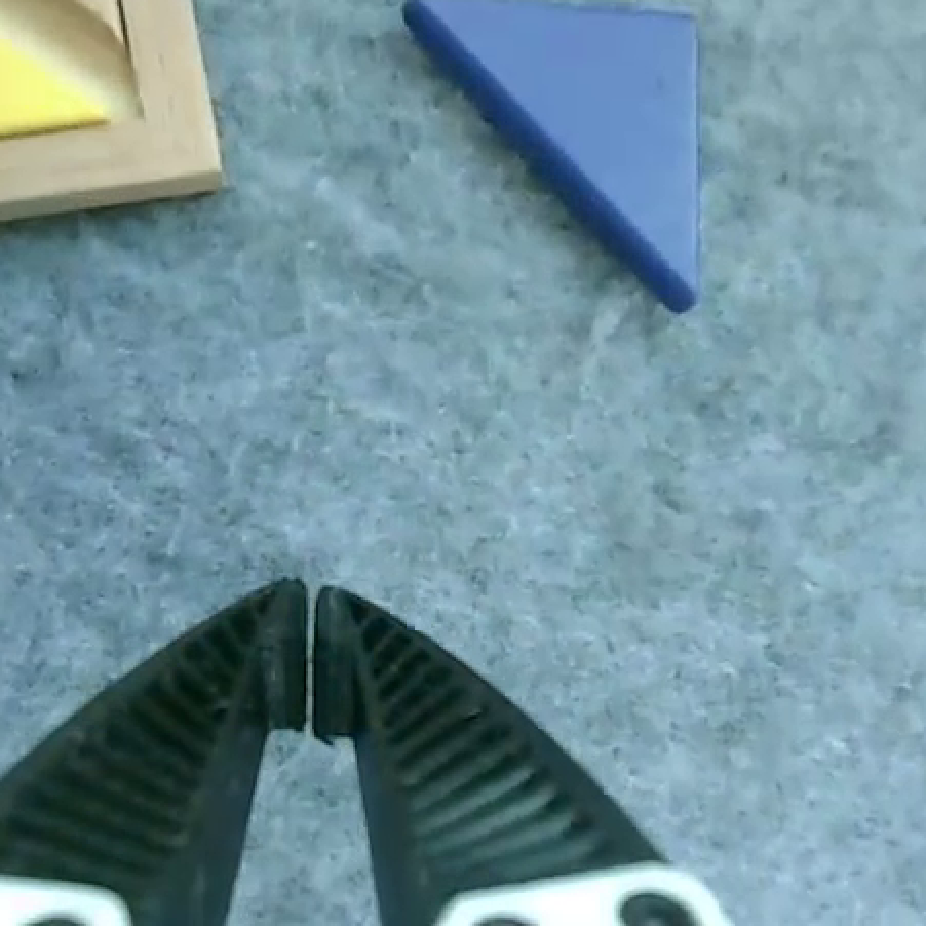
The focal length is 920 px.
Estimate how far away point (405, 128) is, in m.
0.154
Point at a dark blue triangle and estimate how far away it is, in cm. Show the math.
Pixel: (590, 113)
Opposite edges: (534, 167), (693, 18)
Apparent span = sqrt((693 - 534)^2 + (167 - 18)^2) = 218 px
True span ≈ 3.9 cm
Depth = focal length * true span / apparent span = 920 * 3.9 / 218 = 16.5 cm
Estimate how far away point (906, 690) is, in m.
0.161
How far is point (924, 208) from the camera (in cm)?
16.4
